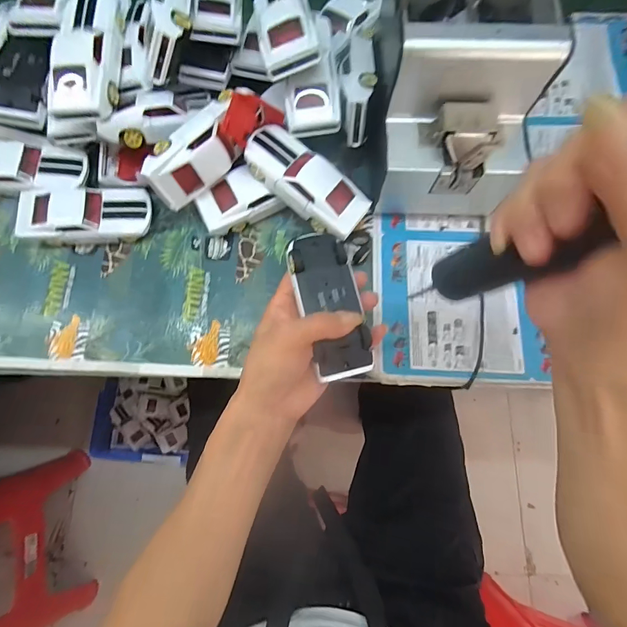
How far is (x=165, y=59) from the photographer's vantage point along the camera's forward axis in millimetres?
322

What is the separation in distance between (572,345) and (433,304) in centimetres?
18.3

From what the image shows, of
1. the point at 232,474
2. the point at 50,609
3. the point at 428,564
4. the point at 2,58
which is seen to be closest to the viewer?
the point at 232,474

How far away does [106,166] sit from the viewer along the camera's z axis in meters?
0.371

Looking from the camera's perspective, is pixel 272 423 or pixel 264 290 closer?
pixel 272 423

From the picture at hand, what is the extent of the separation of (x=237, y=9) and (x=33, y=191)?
0.278m

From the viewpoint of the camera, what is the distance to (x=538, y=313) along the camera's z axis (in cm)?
20.6

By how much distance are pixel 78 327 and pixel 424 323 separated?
1.132 feet

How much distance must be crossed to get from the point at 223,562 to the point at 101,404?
87.1 cm

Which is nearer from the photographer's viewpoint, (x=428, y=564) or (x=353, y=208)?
(x=353, y=208)

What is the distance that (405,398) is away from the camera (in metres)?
0.546

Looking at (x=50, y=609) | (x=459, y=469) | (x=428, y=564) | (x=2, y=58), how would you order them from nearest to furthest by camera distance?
(x=2, y=58), (x=428, y=564), (x=459, y=469), (x=50, y=609)

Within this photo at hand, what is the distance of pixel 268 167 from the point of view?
33.9 cm

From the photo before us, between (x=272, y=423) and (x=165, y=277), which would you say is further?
(x=165, y=277)

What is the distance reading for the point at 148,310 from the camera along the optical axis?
36.4 centimetres

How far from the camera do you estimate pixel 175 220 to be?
1.255 feet

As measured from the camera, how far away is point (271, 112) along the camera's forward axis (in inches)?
14.16

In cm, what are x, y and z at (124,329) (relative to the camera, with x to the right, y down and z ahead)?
(-18.9, 1.6, 36.0)

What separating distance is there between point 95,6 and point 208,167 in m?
0.178

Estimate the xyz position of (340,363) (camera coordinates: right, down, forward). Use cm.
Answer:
(2.2, 4.2, 31.1)

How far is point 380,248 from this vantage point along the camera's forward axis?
38.3 cm

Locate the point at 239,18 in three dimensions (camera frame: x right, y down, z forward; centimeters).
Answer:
(-7.6, -30.3, 36.2)

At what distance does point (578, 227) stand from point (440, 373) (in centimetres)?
22.1
